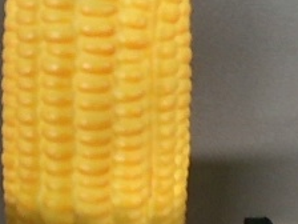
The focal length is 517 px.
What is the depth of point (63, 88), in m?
0.118
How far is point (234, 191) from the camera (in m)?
0.161
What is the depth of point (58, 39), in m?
0.116
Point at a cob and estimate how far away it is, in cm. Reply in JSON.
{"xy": [96, 77], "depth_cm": 11.7}
